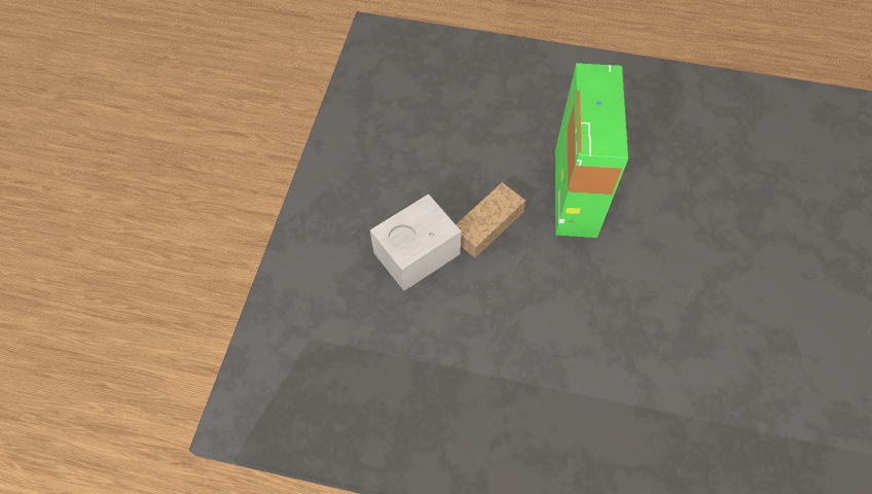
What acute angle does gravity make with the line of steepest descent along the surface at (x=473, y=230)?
90°
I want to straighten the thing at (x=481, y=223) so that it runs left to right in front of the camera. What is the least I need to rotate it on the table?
46°
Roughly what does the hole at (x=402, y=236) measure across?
3.1cm
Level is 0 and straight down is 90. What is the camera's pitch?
61°
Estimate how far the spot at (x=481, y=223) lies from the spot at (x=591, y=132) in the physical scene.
17.5cm
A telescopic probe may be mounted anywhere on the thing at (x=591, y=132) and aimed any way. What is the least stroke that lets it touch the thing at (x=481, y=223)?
3.9cm
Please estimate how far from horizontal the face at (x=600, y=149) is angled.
0°
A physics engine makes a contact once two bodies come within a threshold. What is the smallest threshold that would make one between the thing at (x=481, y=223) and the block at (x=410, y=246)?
0.5cm
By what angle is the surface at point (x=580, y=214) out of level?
90°
